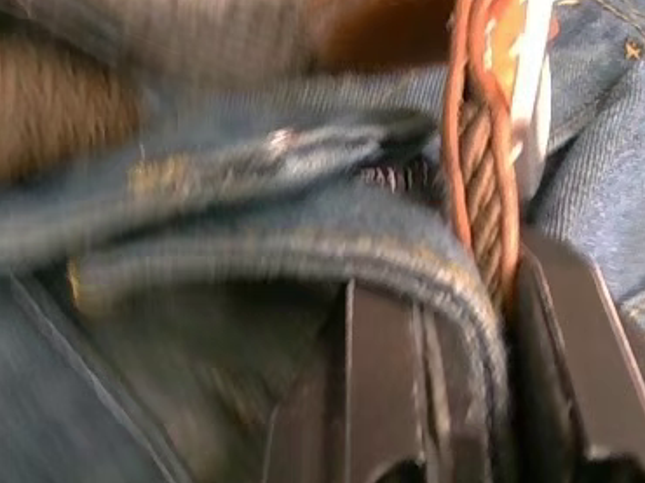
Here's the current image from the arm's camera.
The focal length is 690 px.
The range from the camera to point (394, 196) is 81 mm.
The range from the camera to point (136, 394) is 122 mm.
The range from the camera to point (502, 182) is 75 mm.
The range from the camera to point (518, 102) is 81 mm.
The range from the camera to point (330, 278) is 74 mm.
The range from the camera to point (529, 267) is 73 mm.
